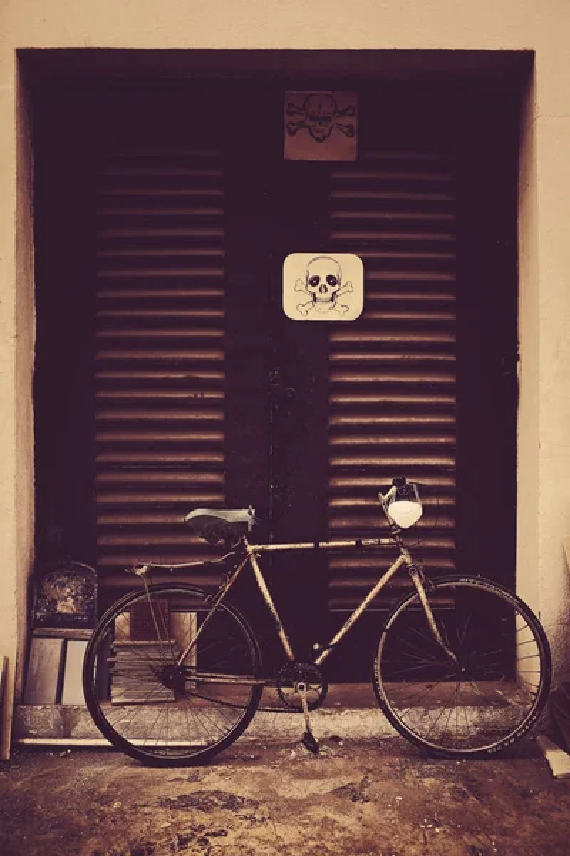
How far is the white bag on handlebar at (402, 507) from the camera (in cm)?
349.6
